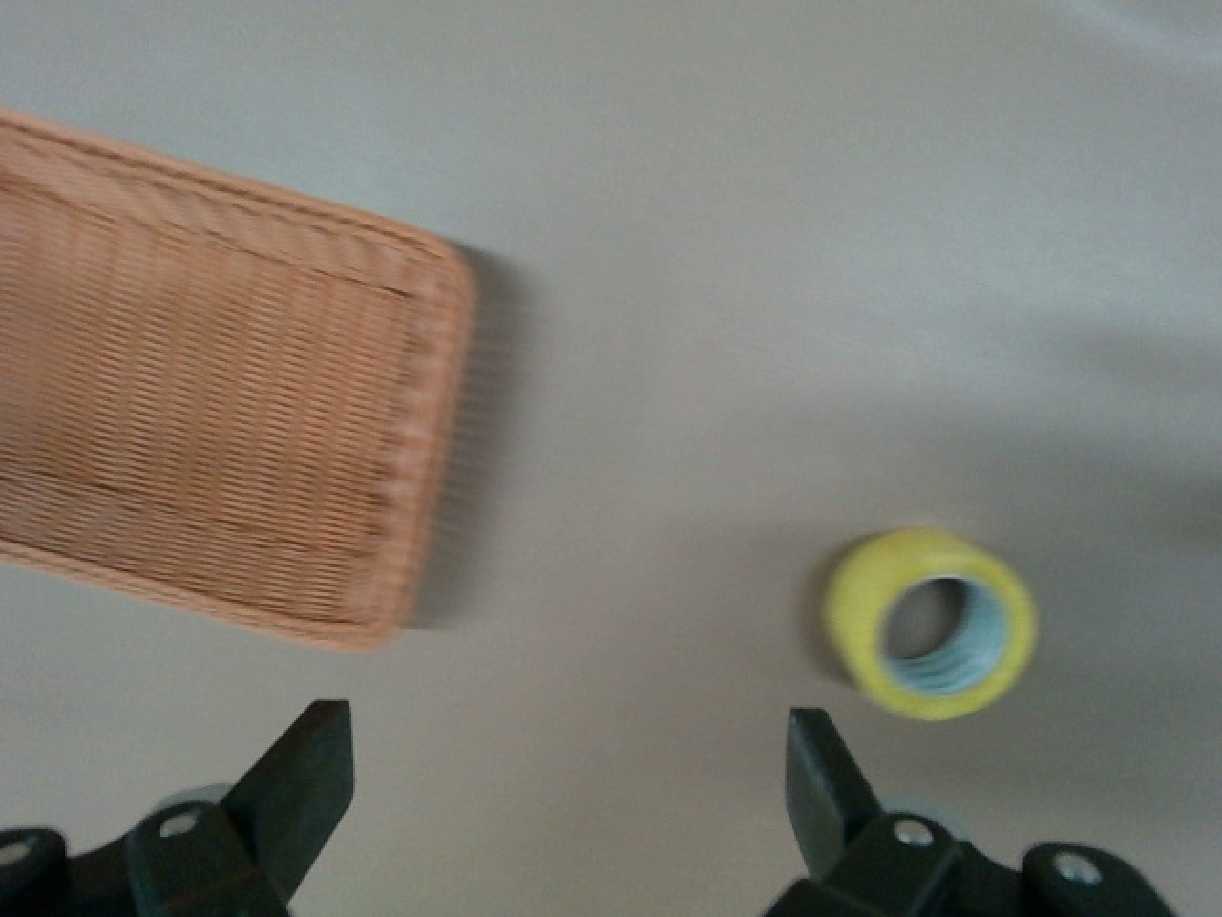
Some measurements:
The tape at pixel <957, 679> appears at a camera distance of 46.4 cm.
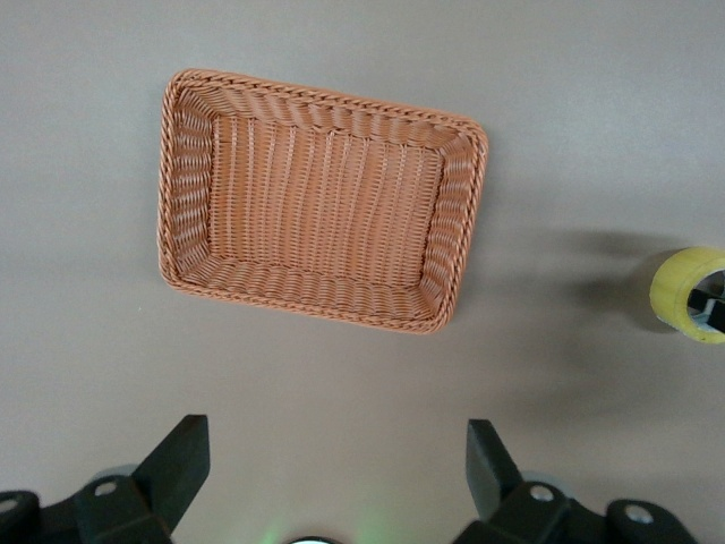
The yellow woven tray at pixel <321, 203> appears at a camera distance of 53.3 cm.
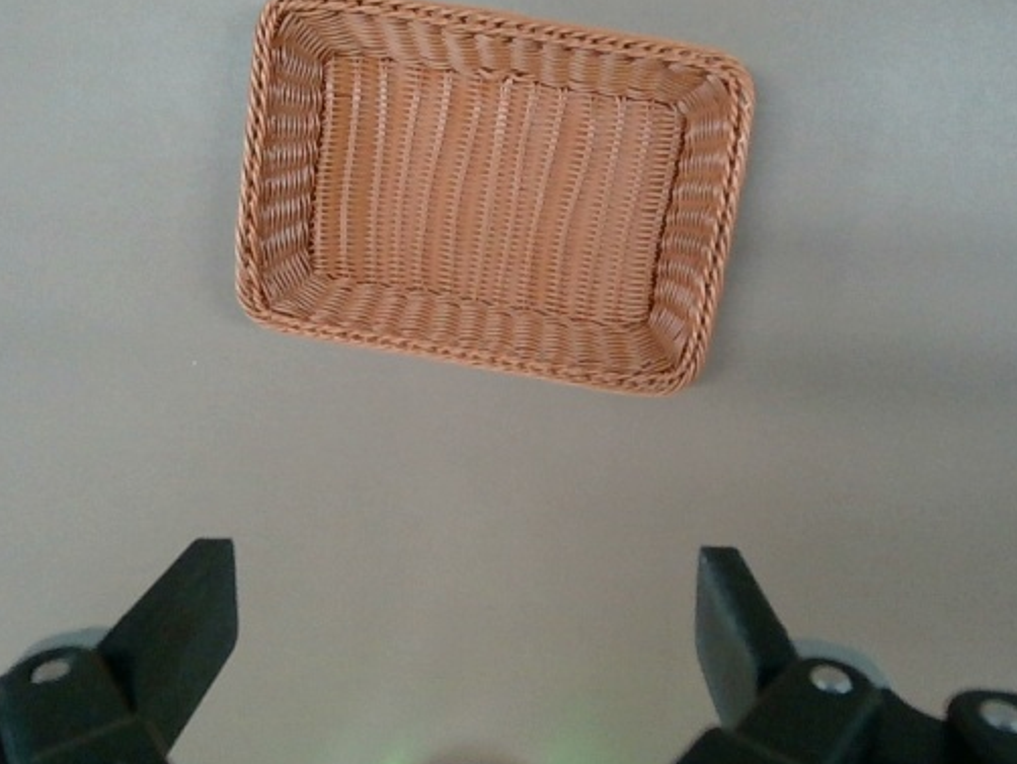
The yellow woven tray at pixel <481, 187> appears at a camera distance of 60.4 cm.
